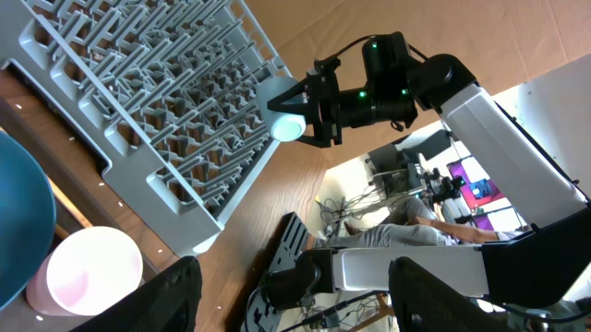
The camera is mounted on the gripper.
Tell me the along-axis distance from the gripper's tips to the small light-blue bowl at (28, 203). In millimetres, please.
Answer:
170 mm.
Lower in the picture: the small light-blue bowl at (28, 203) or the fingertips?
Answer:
The fingertips.
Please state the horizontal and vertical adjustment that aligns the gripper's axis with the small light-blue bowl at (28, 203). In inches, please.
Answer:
10.2 in to the left; 3.4 in down.
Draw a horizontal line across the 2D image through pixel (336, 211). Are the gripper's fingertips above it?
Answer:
No.
